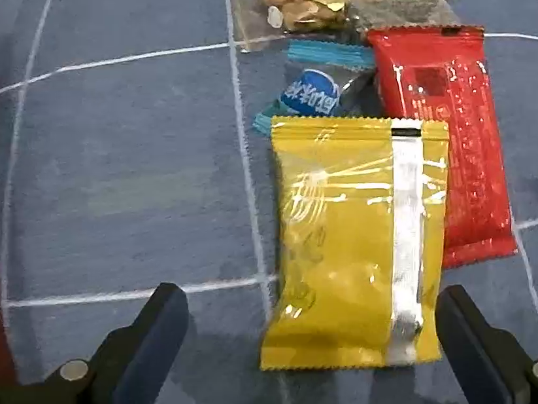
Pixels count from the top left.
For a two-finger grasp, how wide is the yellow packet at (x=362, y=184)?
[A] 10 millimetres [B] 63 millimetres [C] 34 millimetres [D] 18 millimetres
B
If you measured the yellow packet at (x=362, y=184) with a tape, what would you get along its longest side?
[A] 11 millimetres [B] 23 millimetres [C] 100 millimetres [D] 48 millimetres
C
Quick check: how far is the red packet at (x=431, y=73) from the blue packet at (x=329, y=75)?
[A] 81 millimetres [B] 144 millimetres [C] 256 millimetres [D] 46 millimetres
D
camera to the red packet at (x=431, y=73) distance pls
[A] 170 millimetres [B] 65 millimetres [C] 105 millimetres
A
